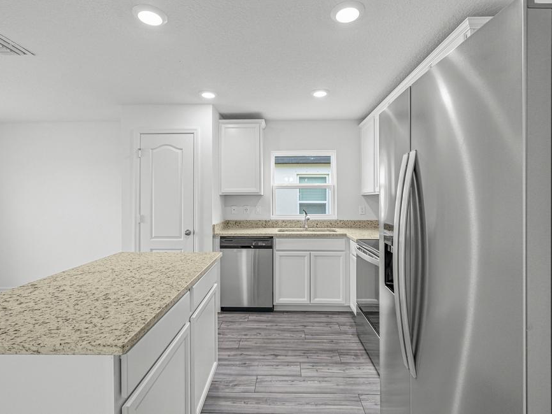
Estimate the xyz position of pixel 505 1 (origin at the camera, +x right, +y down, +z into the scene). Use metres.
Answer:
(1.32, -1.19, 1.77)

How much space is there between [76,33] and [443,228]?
2.48 metres

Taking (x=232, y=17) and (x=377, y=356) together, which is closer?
(x=232, y=17)

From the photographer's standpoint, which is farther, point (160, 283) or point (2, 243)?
point (2, 243)

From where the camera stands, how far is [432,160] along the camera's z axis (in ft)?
3.25

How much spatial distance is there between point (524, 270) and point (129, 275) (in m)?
1.56

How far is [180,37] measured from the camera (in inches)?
82.5

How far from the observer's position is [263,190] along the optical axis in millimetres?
4261

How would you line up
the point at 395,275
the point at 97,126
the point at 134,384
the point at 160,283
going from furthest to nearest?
the point at 97,126 > the point at 160,283 > the point at 395,275 > the point at 134,384

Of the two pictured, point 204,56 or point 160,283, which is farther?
point 204,56

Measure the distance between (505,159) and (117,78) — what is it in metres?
3.07

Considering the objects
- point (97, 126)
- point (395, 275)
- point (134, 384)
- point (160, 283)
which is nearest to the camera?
point (134, 384)

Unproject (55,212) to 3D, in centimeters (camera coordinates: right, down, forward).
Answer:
(-324, 8, 445)

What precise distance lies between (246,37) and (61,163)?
3.79 meters

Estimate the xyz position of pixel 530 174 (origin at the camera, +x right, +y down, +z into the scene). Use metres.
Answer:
(0.53, -0.07, 0.64)

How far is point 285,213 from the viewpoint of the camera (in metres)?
4.39

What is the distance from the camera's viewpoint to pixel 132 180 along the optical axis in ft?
11.7

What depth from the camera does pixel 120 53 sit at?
2.32 m

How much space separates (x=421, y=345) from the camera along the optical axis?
105cm

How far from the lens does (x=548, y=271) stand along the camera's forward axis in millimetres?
634

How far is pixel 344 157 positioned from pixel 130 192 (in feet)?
9.25

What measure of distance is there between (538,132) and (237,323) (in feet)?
10.3

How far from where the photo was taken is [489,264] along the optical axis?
746 millimetres
